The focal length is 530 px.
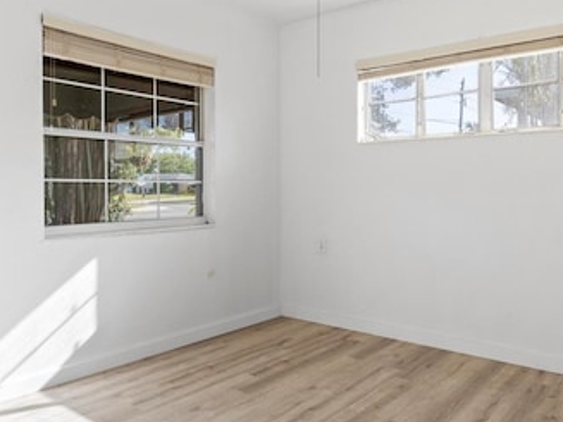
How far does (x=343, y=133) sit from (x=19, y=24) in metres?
2.51

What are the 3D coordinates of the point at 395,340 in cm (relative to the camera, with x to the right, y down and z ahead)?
(87, 100, 409)

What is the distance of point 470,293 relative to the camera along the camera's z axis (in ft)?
12.4

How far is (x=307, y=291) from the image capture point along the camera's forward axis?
184 inches

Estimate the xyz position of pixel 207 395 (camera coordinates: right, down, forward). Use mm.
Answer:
(-428, 1056, 3010)

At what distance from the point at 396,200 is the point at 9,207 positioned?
2.71m

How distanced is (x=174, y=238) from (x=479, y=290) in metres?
2.22

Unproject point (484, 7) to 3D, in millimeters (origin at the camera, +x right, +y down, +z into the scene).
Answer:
(1393, -1397, 3634)

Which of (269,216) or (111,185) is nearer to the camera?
(111,185)

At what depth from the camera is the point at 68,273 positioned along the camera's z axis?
322 cm

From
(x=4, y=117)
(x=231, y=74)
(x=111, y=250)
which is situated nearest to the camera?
(x=4, y=117)

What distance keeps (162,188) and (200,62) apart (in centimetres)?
101

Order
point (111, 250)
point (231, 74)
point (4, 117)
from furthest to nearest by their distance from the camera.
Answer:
point (231, 74) > point (111, 250) > point (4, 117)

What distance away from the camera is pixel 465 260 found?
149 inches

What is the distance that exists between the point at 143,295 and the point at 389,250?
1912 mm

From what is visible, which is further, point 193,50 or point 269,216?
point 269,216

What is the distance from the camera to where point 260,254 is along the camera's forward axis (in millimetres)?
4649

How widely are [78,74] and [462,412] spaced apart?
304 cm

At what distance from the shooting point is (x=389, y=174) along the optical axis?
4155mm

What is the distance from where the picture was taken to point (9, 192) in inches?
116

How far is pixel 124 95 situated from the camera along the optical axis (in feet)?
11.9

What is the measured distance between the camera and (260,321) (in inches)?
182

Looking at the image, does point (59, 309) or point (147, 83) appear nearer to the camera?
point (59, 309)
